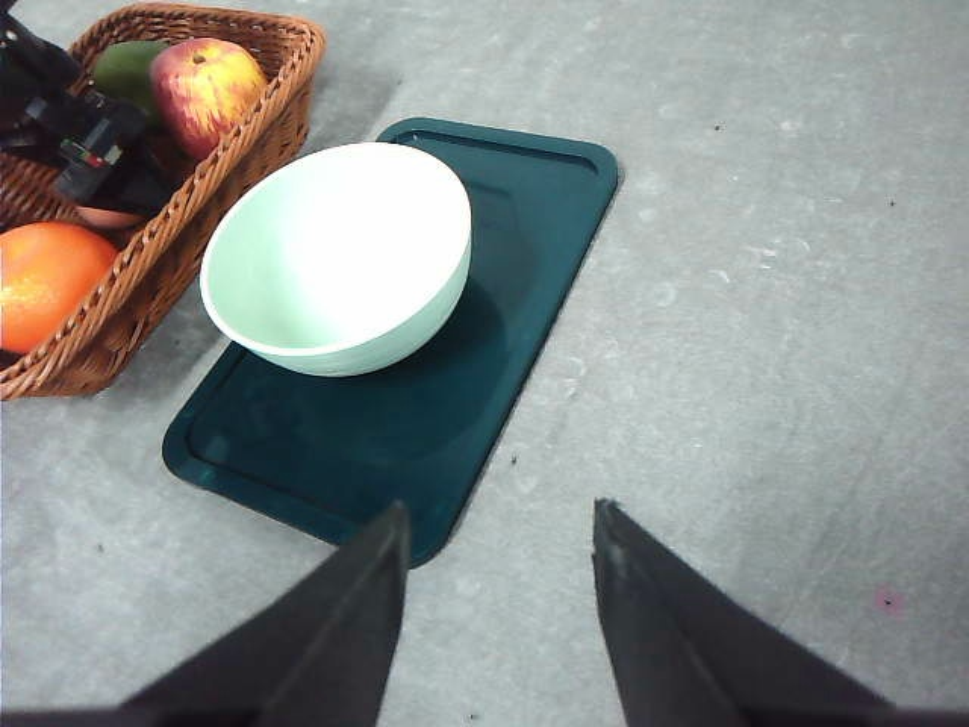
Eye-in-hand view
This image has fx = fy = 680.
what sideways direction should the bowl located at (335, 265) move in to be centred in the image horizontally?
A. right
B. left
A
Which vertical direction in the image is the tray located at (314, 453) from the basket located at (159, 258)? Pick up or down.
A. up
B. down
B
Starting from the bowl located at (335, 265), which way in the image do you go to reach the tray located at (314, 453): up or down?
A. up
B. down
B
Is the width of the bowl located at (335, 265) too great for fingers that open to 10 inches?
A. Yes
B. No
B
If the bowl located at (335, 265) stays put, which way does the basket located at (159, 258) go to reach it, right or left?
A. left
B. right
B
To be centred horizontally in the shot, must the tray located at (314, 453) move to the right or to the left?
A. left
B. right
B
